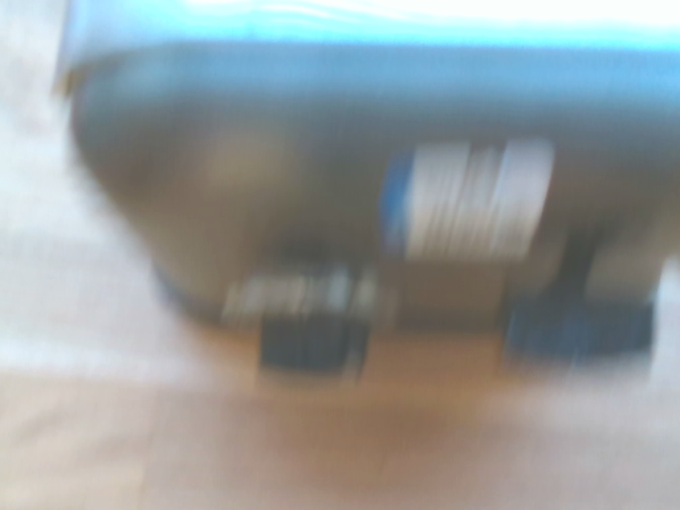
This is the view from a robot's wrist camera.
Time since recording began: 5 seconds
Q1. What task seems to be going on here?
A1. Unclear; the photo is too blurry

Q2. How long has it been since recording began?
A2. 5 seconds

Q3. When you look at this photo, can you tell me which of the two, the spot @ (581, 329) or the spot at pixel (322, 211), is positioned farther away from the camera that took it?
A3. spot @ (581, 329)

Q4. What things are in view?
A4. A blurry grey object with a label and dark parts below, over a light brown surface

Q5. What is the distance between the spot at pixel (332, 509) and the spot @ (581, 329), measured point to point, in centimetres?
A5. 12

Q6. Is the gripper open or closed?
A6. Can't tell; no gripper is clearly visible

